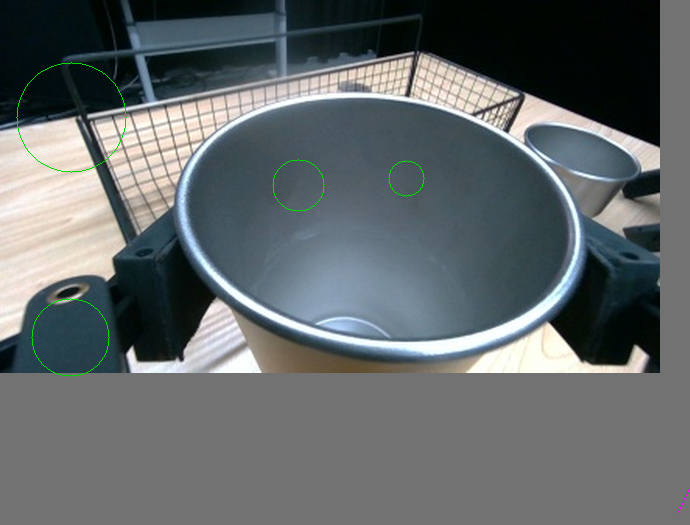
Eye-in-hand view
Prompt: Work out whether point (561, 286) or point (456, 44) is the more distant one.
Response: point (456, 44)

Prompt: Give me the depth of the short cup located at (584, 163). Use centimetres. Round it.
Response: 28 centimeters

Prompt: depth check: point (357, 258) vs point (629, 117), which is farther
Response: point (629, 117)

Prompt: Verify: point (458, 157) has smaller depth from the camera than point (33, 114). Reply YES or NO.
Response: YES

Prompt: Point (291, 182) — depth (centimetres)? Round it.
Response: 10 centimeters

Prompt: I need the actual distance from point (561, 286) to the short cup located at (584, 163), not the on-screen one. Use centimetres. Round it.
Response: 29 centimeters

